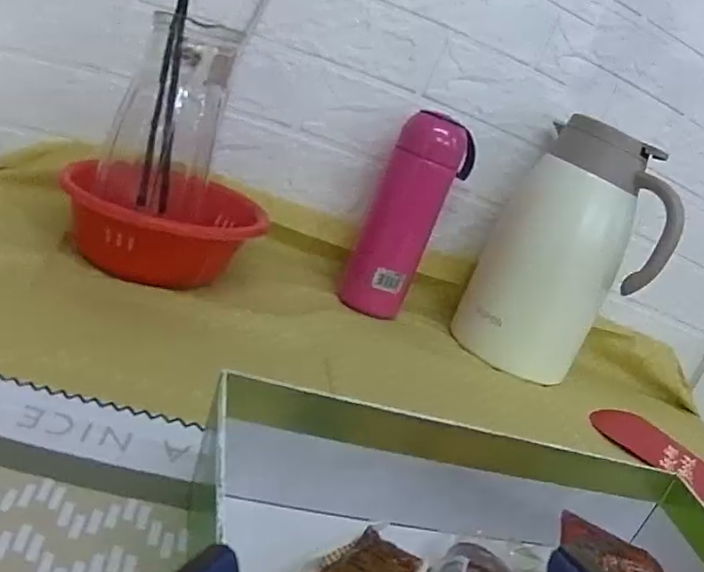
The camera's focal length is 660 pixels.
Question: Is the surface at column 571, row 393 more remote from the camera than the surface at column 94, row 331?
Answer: yes

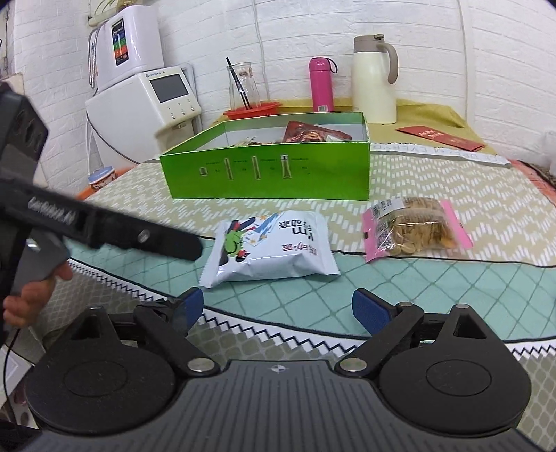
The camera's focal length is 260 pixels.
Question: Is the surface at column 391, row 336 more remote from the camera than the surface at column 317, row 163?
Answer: no

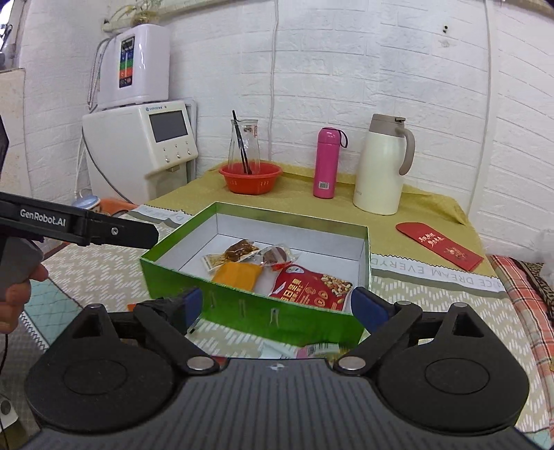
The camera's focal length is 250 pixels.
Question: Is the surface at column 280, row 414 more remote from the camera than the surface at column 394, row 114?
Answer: no

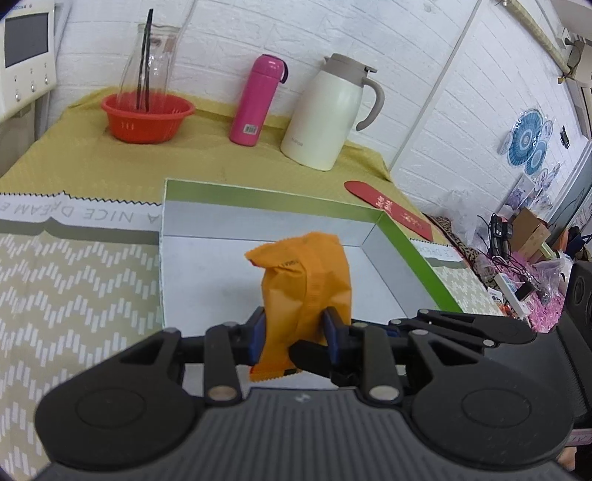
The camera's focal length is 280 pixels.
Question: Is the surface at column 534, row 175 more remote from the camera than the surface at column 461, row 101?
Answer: yes

